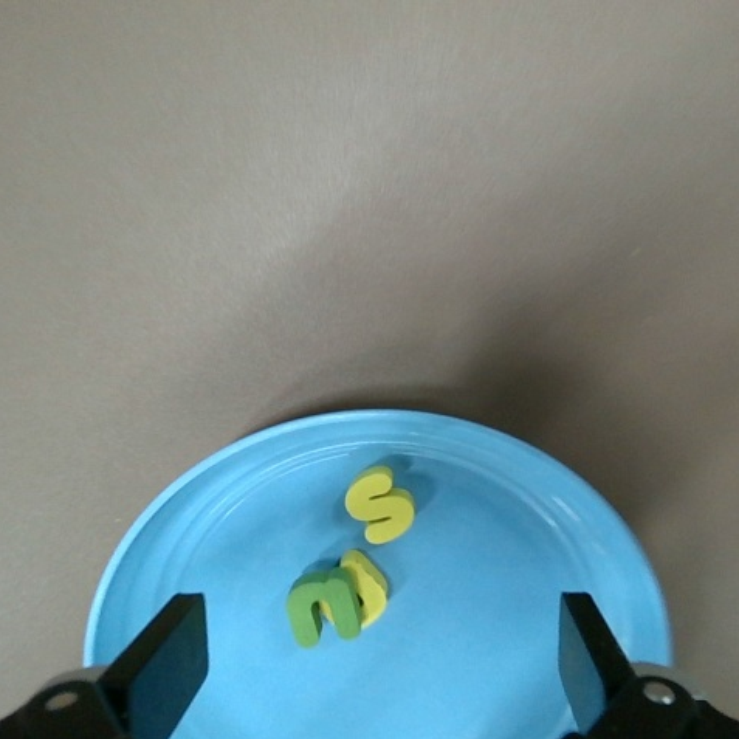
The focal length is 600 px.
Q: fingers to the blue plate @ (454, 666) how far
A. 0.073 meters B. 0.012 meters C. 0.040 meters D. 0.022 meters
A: A
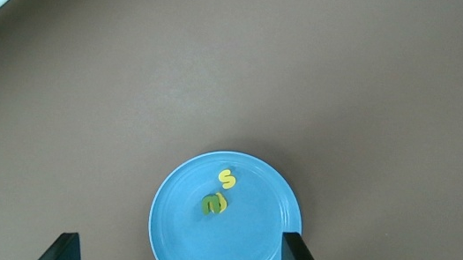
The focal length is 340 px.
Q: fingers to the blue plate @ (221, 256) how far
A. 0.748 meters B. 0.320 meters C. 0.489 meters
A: B
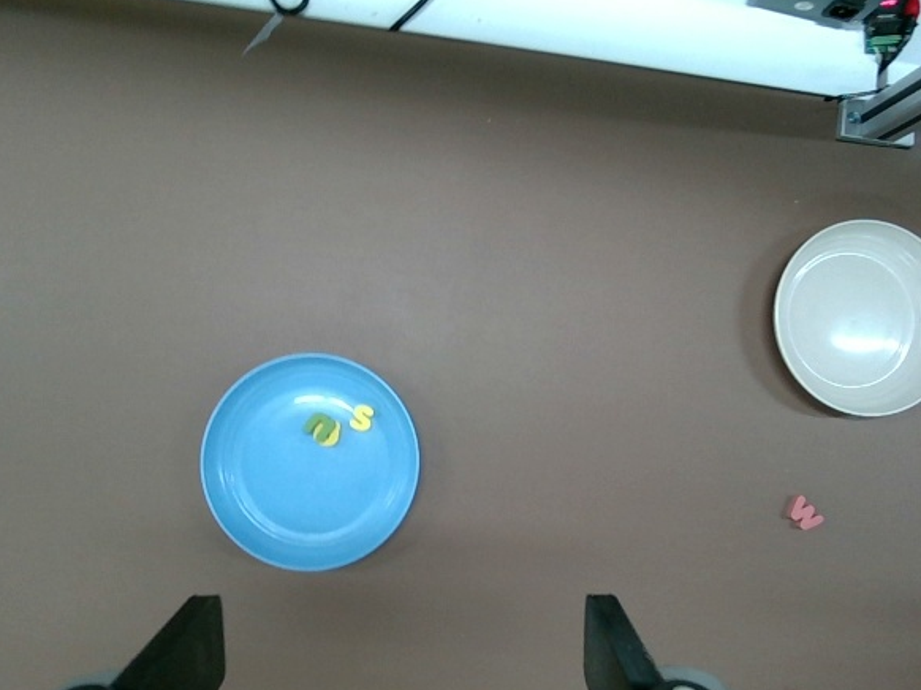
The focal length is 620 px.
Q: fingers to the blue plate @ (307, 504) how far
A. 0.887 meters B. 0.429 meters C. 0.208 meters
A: B
